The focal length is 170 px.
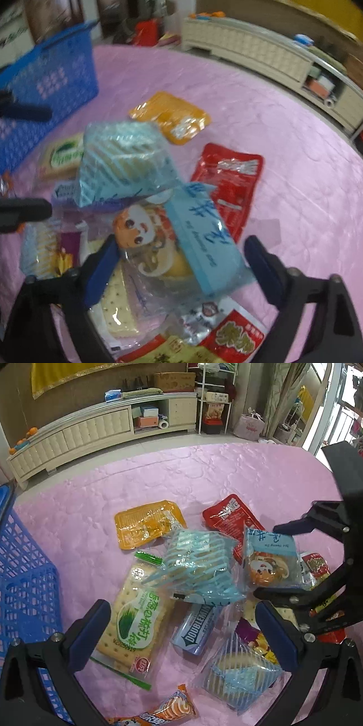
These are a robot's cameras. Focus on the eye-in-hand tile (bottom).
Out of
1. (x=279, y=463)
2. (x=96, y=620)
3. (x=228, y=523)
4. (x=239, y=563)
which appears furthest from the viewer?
(x=279, y=463)

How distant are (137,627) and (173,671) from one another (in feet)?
0.18

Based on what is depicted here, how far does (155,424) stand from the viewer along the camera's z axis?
1.17 metres

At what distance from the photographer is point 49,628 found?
12.2 centimetres

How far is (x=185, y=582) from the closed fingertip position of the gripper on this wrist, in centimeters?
1.4

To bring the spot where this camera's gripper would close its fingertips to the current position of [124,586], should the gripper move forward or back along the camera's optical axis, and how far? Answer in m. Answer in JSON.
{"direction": "forward", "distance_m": 0.036}

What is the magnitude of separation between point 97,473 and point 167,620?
29.5 centimetres

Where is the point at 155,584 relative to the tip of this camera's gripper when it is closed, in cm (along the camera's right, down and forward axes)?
(-2.4, -0.3, 2.3)

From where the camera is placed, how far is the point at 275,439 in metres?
1.39

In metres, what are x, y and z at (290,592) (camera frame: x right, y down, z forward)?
(0.096, 0.041, 0.125)

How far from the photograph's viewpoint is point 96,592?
6.63 inches

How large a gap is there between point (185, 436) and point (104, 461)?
0.72 meters

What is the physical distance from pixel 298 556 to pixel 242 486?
0.17 meters

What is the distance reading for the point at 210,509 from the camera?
0.23 metres

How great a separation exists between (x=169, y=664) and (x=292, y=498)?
1.071ft

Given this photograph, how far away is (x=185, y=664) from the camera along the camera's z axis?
13.2cm

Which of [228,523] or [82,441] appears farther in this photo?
[82,441]

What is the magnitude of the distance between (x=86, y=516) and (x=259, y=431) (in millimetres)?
1765

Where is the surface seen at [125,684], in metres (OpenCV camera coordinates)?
(-0.054, 0.134, 0.117)

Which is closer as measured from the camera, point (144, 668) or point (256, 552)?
point (144, 668)

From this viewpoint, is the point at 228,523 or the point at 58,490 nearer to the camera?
the point at 228,523

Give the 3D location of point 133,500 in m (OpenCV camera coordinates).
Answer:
(-0.072, -0.067, 0.244)

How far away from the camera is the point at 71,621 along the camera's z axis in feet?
0.48

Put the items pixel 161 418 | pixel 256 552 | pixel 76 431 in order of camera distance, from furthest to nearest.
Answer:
pixel 161 418
pixel 76 431
pixel 256 552

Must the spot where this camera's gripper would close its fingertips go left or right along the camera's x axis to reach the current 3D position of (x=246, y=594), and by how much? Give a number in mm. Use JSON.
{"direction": "right", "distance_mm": 66}

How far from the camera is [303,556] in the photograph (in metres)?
0.19

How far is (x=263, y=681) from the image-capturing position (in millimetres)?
101
